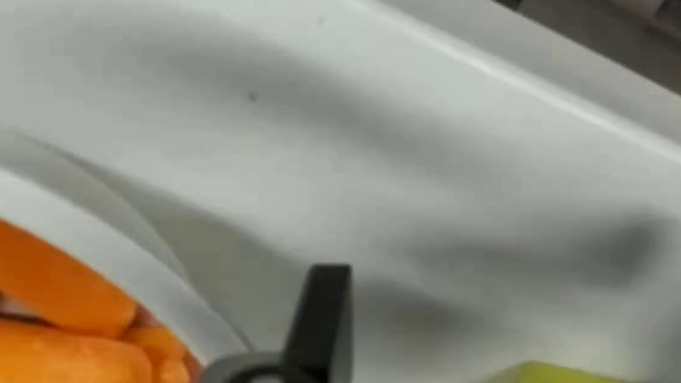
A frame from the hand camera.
Looking at the smooth white stone-look countertop at pixel (354,110) and point (615,316), the one further back is point (615,316).
From where the picture was taken, point (671,162) is about 7.0 inches away.
Along the camera's viewing axis, point (646,199) is 7.2 inches out.
Point (108,53) lies at roughly 6.6 inches from the camera.
As for point (616,305) and point (448,48), the farther away is point (616,305).
In this image, the depth of point (551,289) is roughly 7.7 inches.
